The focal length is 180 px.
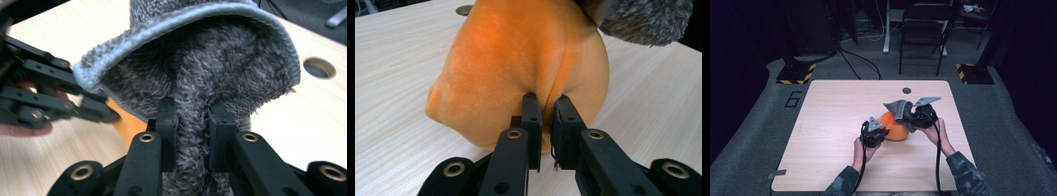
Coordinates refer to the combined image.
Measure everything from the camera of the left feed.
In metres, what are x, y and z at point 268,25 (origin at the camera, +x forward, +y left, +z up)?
(0.084, -0.046, 0.035)

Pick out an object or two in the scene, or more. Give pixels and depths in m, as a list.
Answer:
- grey fleece cover [205, 69]: 0.089 m

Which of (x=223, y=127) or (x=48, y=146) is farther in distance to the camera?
(x=48, y=146)

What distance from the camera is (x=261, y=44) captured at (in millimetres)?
92

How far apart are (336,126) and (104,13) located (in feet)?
1.64

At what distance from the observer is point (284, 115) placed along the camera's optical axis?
0.26 meters

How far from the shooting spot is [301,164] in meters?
0.23

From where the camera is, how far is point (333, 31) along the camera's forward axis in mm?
1282

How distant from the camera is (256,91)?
0.10 m

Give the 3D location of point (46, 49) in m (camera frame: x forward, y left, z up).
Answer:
(0.367, 0.264, 0.101)

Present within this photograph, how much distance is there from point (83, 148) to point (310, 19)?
177.0 centimetres

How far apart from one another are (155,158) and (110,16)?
1.453ft

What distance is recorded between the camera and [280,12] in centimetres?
140.3

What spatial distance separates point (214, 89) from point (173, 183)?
0.170 feet

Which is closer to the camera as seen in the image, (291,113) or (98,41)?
(291,113)

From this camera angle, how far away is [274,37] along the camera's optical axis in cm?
8.8

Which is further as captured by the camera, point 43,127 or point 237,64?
point 43,127

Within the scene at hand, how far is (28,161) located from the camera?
0.24 meters
